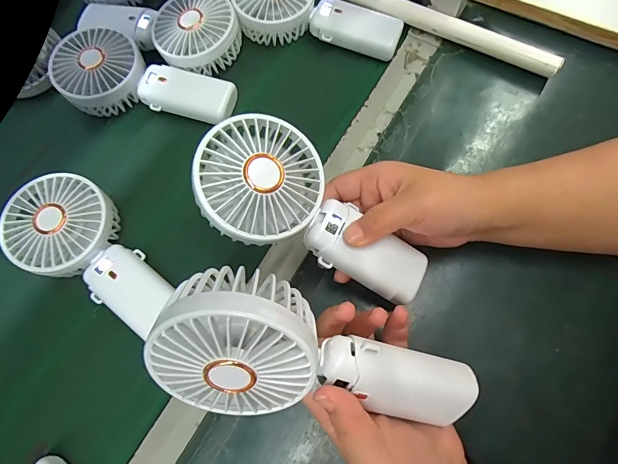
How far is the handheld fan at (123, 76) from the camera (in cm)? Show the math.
Edges: (53, 49), (219, 123)
Physical size ≈ 18.2 cm
Size in the image = √((219 − 53)² + (123 − 49)²) = 182 px
Focal length ≈ 380 px
Depth = focal length × physical size ÷ size in the image = 380 × 18.2 ÷ 182 = 38.0 cm
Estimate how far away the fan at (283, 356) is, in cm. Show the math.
Edges: (169, 297), (449, 425)
Physical size ≈ 17.8 cm
Size in the image = √((449 − 169)² + (425 − 297)²) = 308 px
Depth = focal length × physical size ÷ size in the image = 380 × 17.8 ÷ 308 = 22.0 cm
